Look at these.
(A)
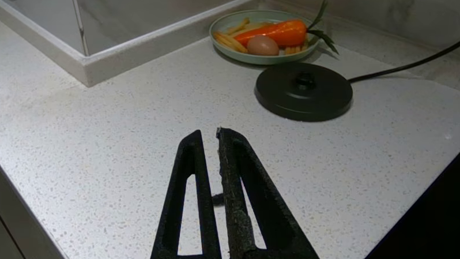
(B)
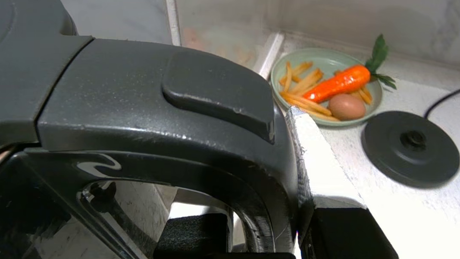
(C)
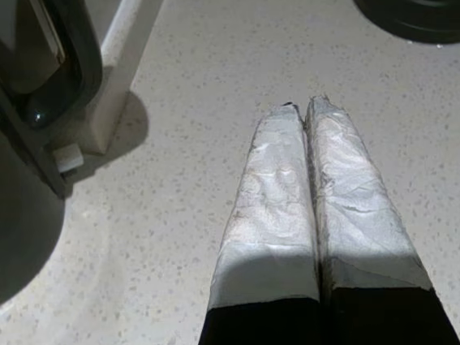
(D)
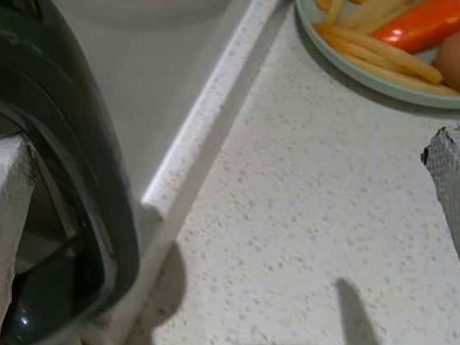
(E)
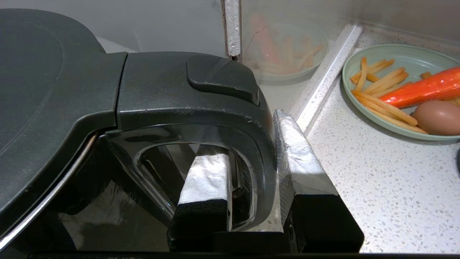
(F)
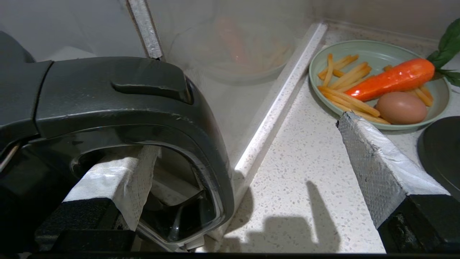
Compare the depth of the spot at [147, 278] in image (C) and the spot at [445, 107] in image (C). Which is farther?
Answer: Farther: the spot at [445, 107] in image (C)
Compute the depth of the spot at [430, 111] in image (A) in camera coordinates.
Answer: Close to 56.8cm.
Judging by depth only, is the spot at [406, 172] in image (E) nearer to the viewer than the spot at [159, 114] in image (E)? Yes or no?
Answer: No.
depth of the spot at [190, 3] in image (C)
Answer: 49.6cm.
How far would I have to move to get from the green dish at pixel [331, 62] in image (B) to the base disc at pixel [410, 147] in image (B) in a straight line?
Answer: Roughly 22.3cm.
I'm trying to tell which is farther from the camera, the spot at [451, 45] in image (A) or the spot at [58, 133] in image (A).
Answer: the spot at [451, 45] in image (A)
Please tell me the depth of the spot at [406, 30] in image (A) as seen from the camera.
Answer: Somewhere near 64.3cm.
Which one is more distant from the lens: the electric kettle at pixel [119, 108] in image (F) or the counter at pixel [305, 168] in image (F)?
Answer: The counter, by depth.
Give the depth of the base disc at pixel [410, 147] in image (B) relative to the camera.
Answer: 42.1cm from the camera.
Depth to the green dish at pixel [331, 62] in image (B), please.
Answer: The camera is 55.8cm from the green dish at pixel [331, 62] in image (B).
